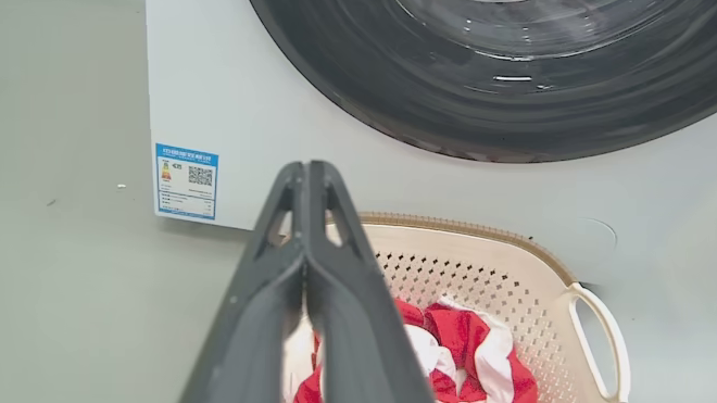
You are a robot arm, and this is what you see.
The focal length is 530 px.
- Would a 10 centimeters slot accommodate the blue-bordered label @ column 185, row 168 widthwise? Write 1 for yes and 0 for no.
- 1
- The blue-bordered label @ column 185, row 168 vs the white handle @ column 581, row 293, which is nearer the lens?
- the white handle
